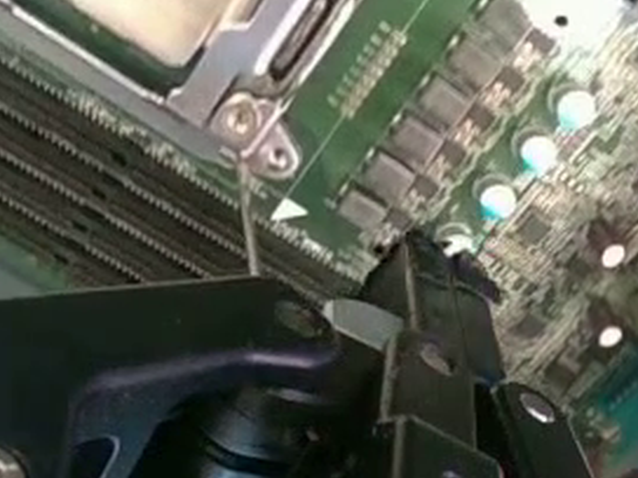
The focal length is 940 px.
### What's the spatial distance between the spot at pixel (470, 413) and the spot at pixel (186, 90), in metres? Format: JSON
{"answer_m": 0.118}

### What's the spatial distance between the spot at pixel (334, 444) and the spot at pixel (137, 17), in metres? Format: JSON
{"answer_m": 0.119}

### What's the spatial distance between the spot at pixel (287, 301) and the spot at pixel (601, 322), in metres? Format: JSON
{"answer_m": 0.129}

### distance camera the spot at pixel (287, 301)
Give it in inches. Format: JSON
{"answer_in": 4.5}

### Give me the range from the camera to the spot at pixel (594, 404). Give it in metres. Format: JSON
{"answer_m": 0.239}

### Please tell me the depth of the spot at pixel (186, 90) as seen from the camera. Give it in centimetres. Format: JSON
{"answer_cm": 20.4}

